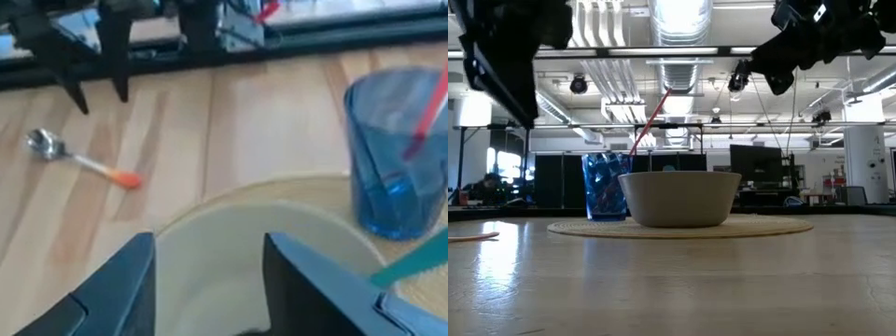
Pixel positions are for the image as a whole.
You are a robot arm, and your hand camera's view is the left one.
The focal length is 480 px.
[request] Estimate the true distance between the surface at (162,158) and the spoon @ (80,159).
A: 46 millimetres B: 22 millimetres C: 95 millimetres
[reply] C
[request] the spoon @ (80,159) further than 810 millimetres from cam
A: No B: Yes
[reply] A
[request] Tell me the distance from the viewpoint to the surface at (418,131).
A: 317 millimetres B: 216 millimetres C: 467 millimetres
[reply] A
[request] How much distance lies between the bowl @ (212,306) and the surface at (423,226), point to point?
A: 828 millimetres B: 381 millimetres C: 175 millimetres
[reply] C
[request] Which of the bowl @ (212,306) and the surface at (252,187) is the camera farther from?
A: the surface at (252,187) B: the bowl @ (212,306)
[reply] A
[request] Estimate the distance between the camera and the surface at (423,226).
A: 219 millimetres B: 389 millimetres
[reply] B
